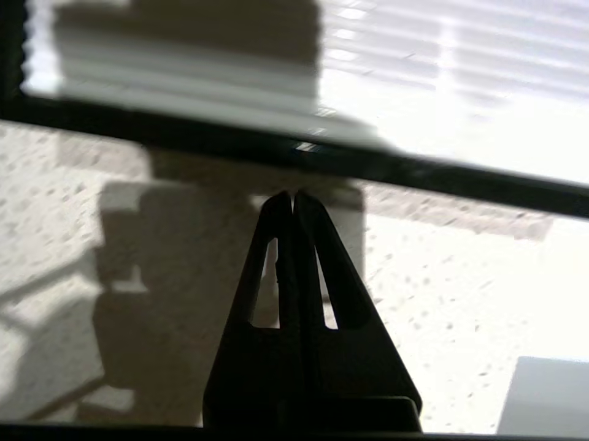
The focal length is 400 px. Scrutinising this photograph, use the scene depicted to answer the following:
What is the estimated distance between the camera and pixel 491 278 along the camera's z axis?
0.677 feet

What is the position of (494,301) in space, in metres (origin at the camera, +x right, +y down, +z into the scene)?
(0.100, 0.041, 0.209)

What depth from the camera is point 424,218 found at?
19.5 cm

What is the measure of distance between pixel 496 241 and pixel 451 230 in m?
0.024

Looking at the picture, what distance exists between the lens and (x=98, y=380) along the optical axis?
0.188 meters

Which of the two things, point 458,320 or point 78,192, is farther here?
point 458,320

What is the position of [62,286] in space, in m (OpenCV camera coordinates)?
(-0.109, 0.031, 0.176)

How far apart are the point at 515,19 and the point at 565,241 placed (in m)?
0.133

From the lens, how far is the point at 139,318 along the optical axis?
0.605 feet

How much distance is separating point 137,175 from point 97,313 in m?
0.069

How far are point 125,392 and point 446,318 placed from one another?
0.545 ft

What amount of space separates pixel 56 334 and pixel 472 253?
0.673ft

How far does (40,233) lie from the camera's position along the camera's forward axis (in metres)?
0.170

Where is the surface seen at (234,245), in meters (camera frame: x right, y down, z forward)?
(-0.029, 0.012, 0.184)

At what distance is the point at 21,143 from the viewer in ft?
0.530

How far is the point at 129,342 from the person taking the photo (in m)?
0.186

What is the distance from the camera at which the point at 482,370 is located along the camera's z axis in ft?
0.708

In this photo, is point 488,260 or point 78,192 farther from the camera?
point 488,260

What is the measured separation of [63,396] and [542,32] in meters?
0.244

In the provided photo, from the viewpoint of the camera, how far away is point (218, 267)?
18.4 cm
